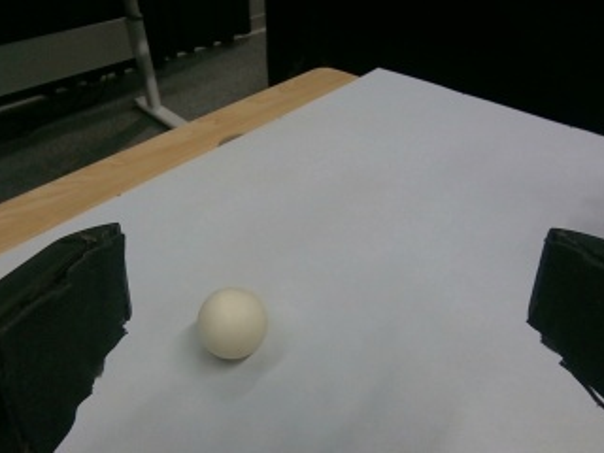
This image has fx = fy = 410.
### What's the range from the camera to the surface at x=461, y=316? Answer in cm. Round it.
27 cm.

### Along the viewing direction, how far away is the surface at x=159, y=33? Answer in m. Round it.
2.18 m.

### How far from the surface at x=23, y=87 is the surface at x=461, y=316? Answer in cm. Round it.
177 cm.

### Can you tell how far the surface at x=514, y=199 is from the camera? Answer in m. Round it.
0.36 m.

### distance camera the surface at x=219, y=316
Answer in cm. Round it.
22 cm.

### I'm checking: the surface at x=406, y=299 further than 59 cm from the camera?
No.

